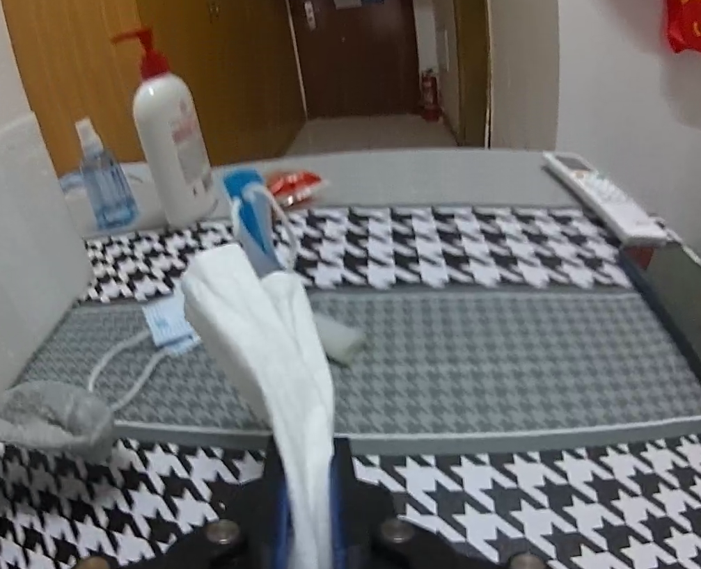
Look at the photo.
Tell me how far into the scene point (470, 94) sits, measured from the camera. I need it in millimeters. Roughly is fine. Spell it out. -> two thousand four hundred eighty-nine millimetres
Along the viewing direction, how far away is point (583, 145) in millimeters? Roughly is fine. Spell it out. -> one thousand one hundred forty-five millimetres
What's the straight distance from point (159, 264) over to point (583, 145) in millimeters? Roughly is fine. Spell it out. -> one thousand two hundred eighty millimetres
